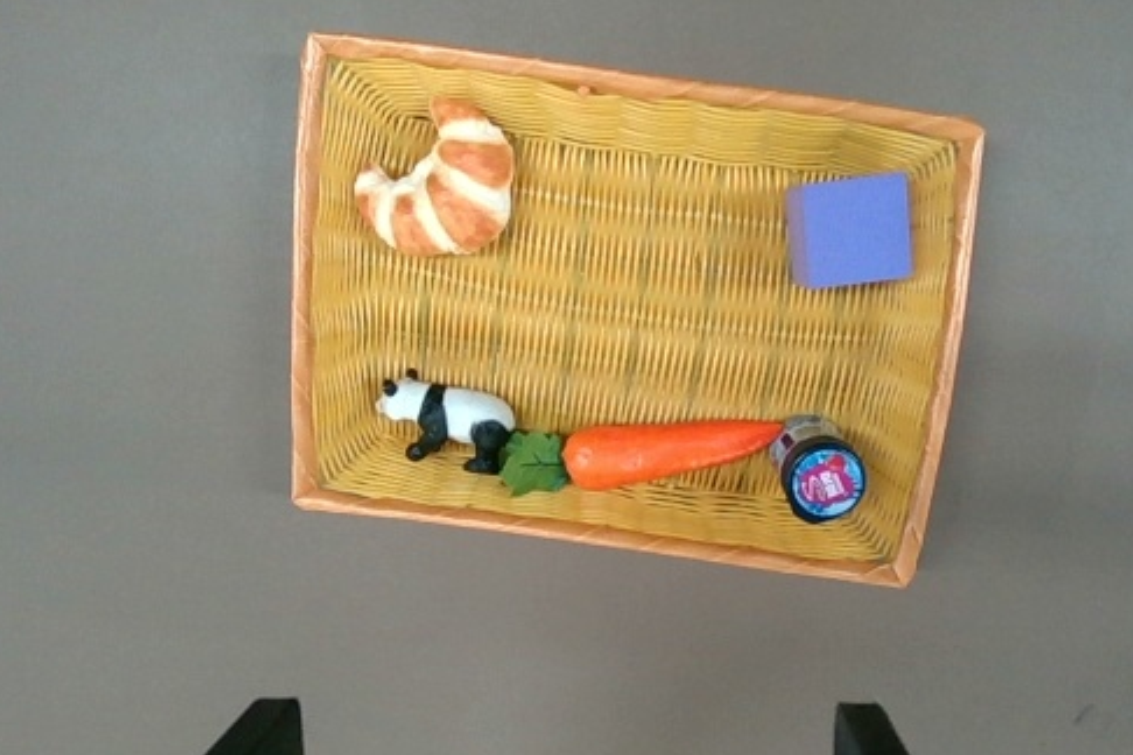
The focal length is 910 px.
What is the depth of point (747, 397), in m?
0.605
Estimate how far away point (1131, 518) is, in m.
0.620
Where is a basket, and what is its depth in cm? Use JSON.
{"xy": [635, 299], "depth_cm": 59.7}
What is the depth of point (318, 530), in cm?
63.7
